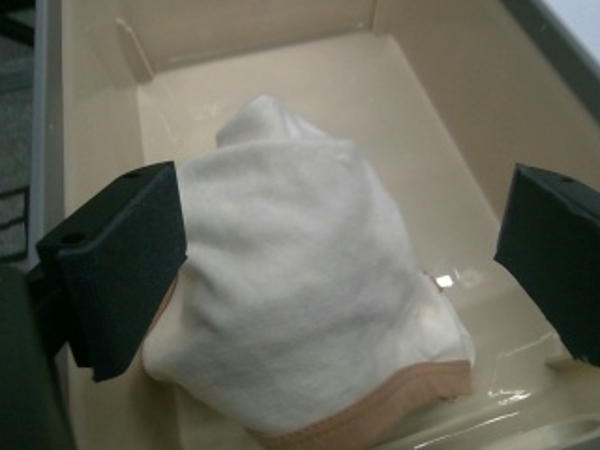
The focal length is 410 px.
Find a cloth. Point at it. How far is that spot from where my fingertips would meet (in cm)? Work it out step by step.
Where the fingertips would meet: at (333, 207), depth: about 10.8 cm
Cloth: at (312, 289), depth: about 10.9 cm
Forward = object depth - fingertip depth = 10.9 - 10.8 = 0.1 cm
Right of the fingertips: about -0.6 cm
Down from the fingertips: about 2.2 cm
Total distance = sqrt(forward^2 + right^2 + down^2) = sqrt(0.1^2 + (-0.6)^2 + 2.2^2) = 2.3 cm
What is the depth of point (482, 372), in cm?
17.9
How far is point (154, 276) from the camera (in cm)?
8.8
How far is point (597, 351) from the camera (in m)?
0.075
